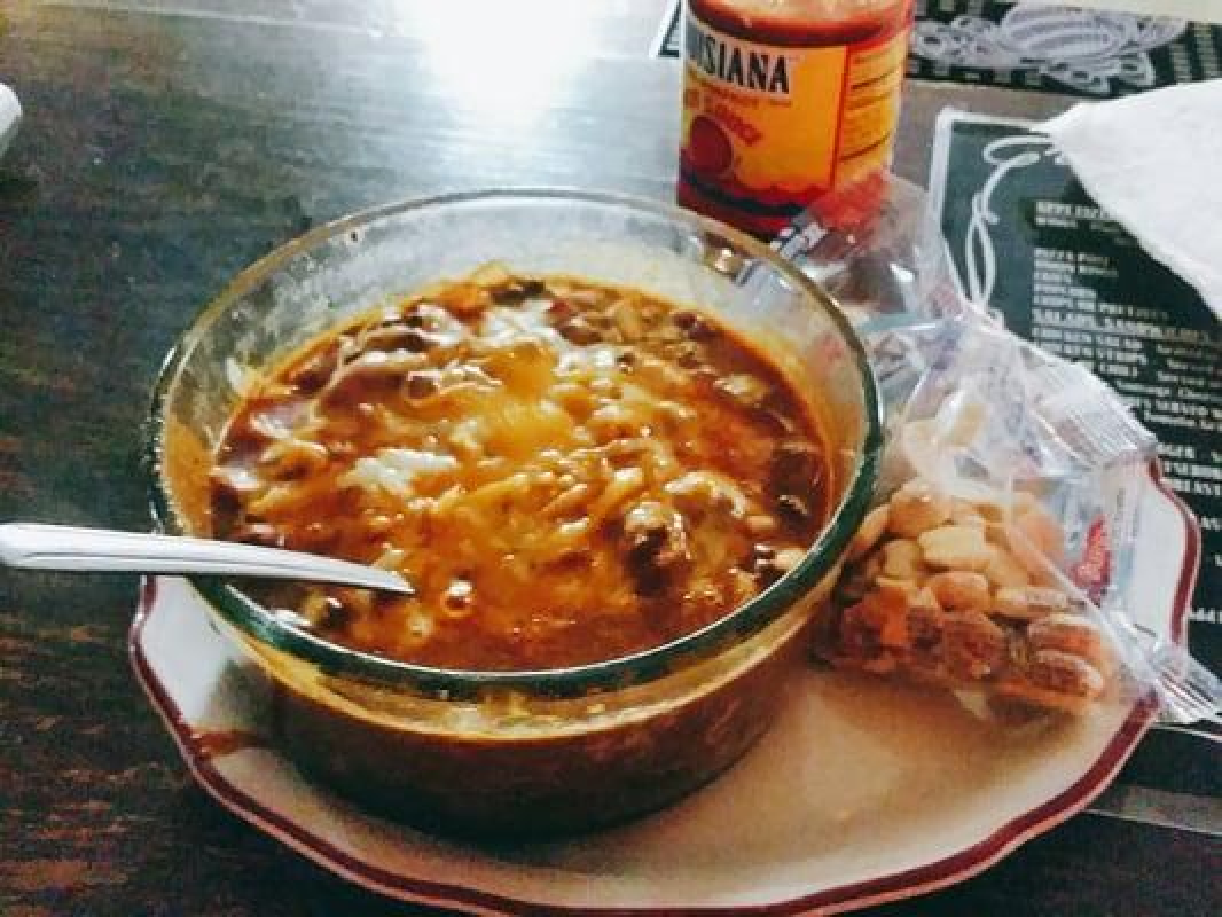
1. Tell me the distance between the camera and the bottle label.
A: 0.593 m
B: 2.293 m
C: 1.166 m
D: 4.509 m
A
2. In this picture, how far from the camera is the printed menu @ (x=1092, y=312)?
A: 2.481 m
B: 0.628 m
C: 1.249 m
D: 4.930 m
B
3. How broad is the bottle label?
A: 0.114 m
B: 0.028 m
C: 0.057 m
C
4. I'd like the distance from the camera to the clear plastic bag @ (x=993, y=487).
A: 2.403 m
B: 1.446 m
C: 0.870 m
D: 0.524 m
D
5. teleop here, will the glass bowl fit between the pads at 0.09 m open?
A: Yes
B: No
B
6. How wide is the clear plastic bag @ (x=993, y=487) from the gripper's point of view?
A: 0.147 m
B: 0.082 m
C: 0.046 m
B
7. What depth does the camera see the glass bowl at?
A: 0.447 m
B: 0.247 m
A
